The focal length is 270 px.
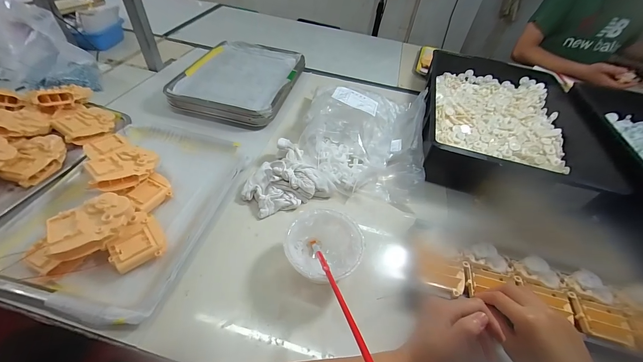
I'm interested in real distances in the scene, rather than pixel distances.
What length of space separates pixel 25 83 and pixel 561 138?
1.281m

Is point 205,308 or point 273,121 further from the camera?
point 273,121

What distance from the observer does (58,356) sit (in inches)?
21.19

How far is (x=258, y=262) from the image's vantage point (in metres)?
0.419

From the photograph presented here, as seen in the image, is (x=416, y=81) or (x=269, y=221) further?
(x=416, y=81)

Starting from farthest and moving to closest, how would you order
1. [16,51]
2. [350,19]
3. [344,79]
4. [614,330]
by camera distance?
[350,19]
[344,79]
[16,51]
[614,330]

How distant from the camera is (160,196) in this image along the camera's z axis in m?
0.454

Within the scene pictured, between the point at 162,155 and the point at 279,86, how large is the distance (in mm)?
321

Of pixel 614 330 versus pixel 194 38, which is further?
pixel 194 38

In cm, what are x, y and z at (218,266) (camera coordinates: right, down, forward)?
(-15.6, 12.9, 40.9)

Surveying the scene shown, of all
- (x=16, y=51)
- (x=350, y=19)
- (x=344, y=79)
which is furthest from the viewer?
(x=350, y=19)

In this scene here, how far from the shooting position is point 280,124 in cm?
66.2

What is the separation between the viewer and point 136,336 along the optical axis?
339 mm

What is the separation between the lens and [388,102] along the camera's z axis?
2.190 feet

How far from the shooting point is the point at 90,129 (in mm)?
535

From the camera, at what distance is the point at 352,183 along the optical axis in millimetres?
531

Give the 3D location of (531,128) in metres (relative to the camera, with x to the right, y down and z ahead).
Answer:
(0.531, -0.132, 0.685)

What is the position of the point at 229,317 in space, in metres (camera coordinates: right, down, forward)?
(-0.124, 0.184, 0.366)

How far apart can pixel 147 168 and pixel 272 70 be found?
1.449 ft

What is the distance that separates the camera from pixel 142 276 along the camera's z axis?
38.0cm

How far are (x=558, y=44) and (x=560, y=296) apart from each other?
1174 mm

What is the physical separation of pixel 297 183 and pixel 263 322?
225mm
